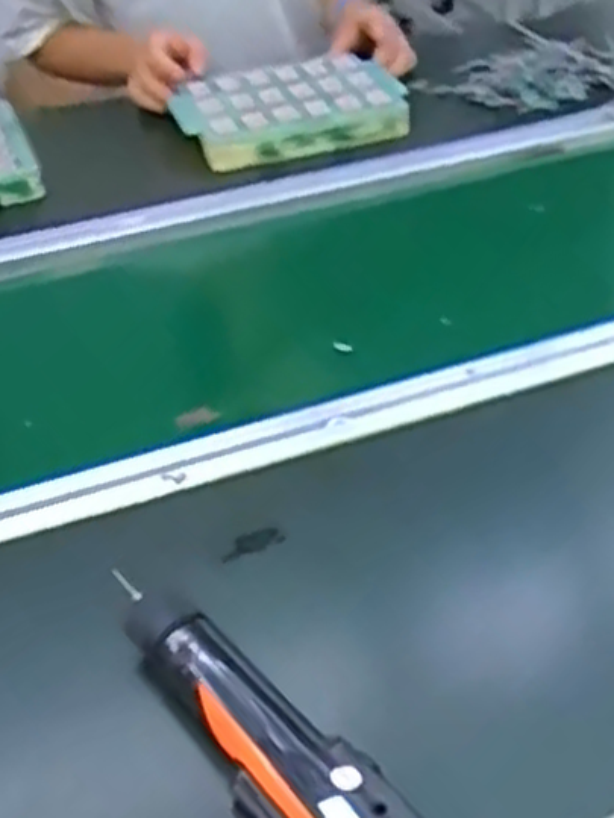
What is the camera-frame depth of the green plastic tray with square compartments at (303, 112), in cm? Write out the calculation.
Opposite edges: (182, 131), (407, 89)
Physical size across the view: about 23.6 cm
Size in pixels = sqrt((407 - 182)^2 + (131 - 89)^2) = 229 px
Focal length: about 1070 px
Distance from the camera = focal length * physical size / size in pixels = 1070 * 23.6 / 229 = 110.3 cm
